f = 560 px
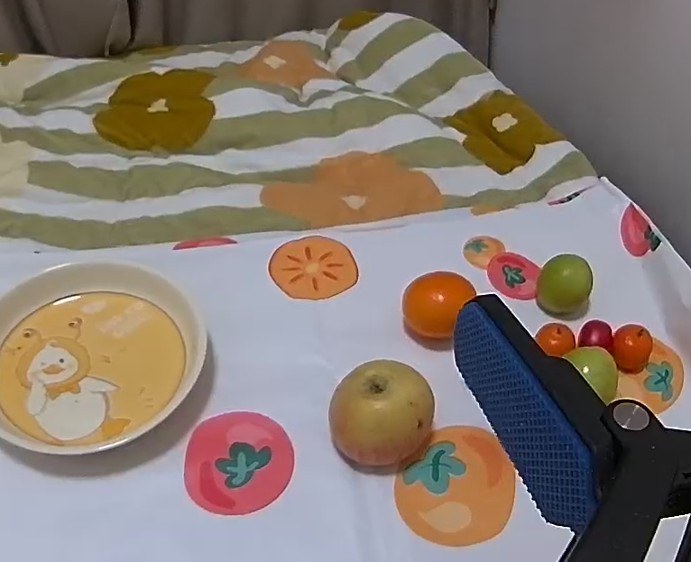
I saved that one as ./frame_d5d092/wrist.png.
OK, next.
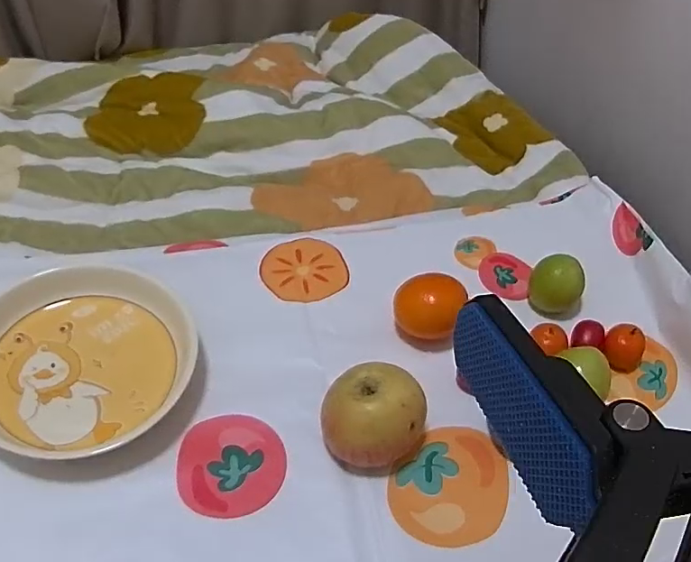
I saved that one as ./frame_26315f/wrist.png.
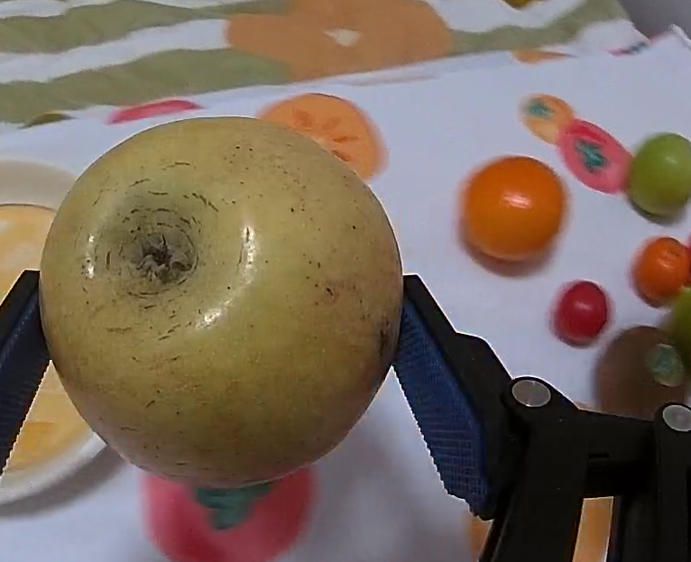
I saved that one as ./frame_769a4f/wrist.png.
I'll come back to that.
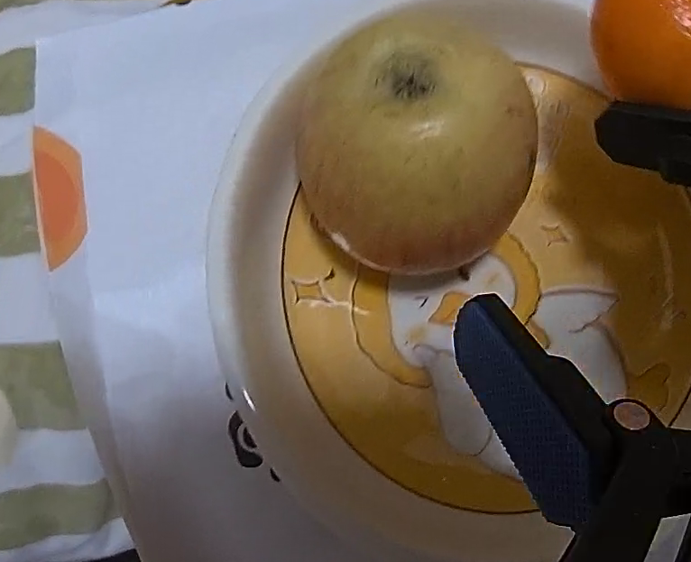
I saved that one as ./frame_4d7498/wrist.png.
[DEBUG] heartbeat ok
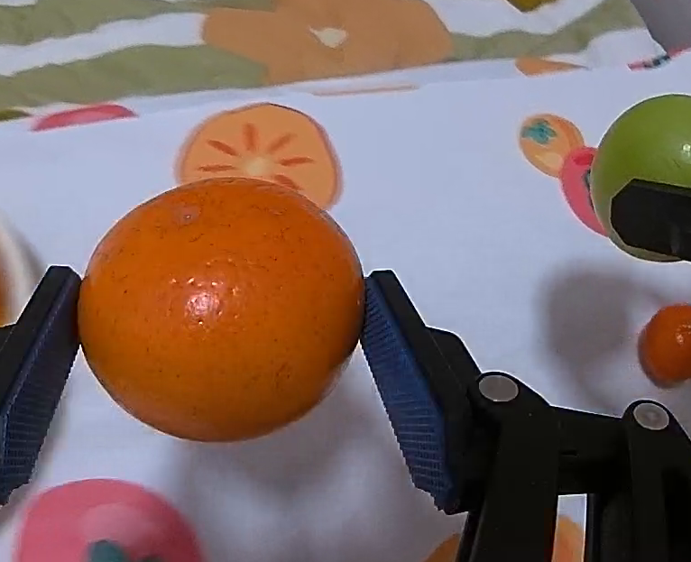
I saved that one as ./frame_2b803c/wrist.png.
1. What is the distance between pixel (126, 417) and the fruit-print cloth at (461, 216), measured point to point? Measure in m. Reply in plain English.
Straight-line distance, pixel (126, 417) to the fruit-print cloth at (461, 216): 0.179 m.
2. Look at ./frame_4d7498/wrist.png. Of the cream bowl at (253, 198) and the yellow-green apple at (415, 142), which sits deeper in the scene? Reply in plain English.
When the cream bowl at (253, 198) and the yellow-green apple at (415, 142) are compared by camera distance, the farther is the cream bowl.
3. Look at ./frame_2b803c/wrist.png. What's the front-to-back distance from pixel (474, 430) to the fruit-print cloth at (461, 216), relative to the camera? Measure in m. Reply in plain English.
How much farther the fruit-print cloth at (461, 216) is than pixel (474, 430) from the camera: 0.191 m.
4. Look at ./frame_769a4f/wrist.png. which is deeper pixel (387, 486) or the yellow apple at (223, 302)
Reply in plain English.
Of pixel (387, 486) and the yellow apple at (223, 302), the one with the larger depth is pixel (387, 486).
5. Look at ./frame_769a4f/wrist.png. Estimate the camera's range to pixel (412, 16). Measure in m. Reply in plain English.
Along the camera's viewing axis, pixel (412, 16) is 0.657 m out.
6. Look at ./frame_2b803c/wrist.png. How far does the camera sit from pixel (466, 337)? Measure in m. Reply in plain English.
Pixel (466, 337) sits 0.243 m from the camera.
